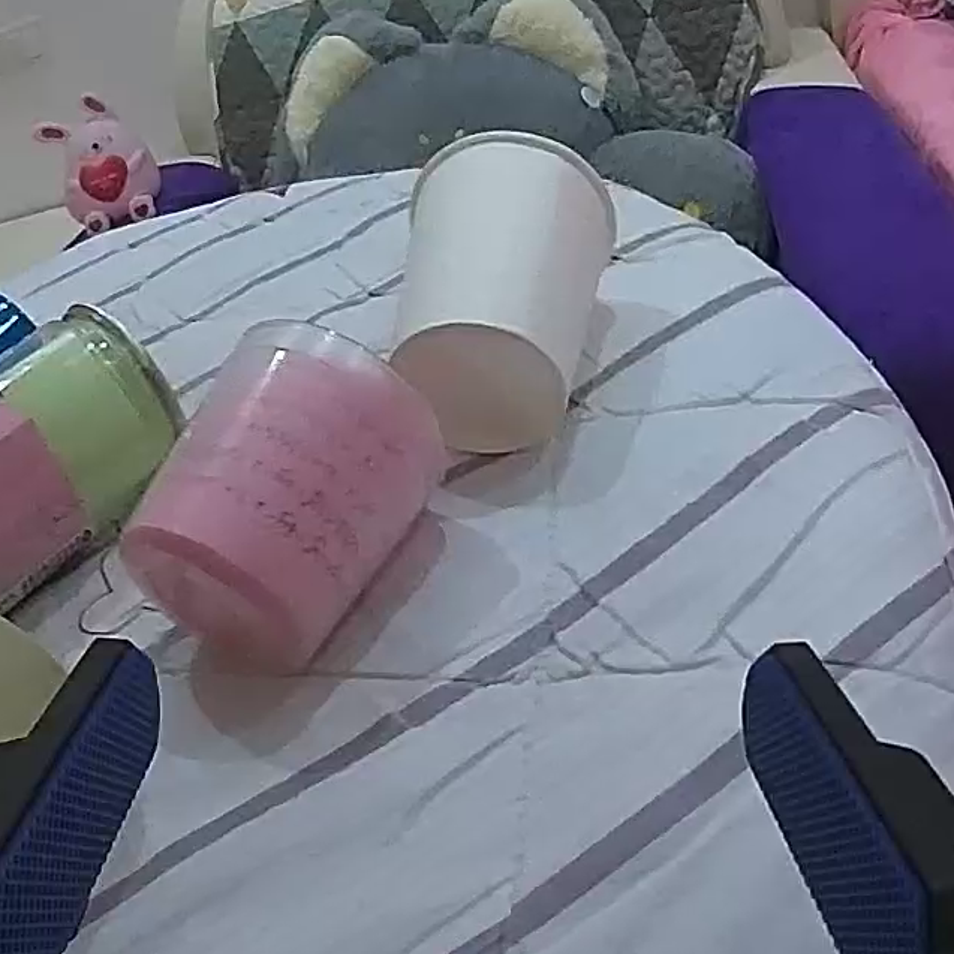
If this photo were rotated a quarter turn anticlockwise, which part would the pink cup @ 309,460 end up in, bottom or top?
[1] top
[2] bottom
2
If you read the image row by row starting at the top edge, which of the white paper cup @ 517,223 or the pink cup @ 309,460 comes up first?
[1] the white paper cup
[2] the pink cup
1
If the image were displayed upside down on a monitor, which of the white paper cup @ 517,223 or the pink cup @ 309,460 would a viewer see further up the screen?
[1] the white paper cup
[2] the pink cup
2
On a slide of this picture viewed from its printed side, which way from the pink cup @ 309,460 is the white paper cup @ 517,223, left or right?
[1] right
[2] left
1
